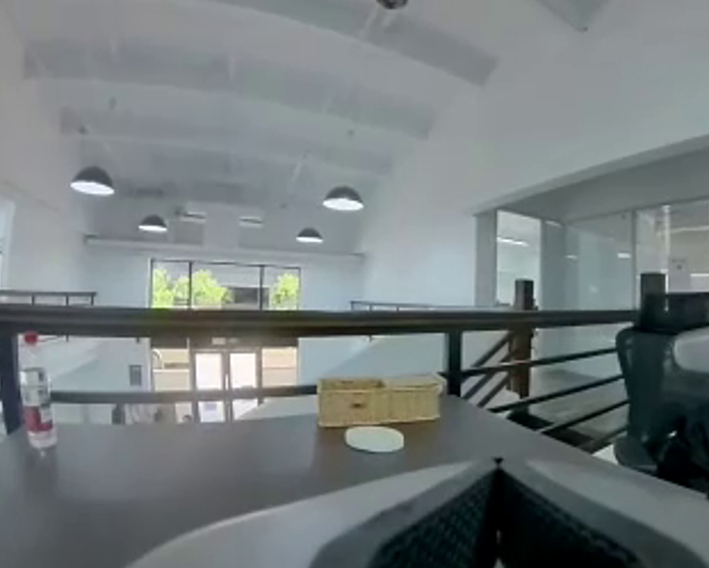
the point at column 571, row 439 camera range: 7.7 ft
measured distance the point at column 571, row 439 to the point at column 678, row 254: 9.2 ft
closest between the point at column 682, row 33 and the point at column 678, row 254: the point at column 682, row 33
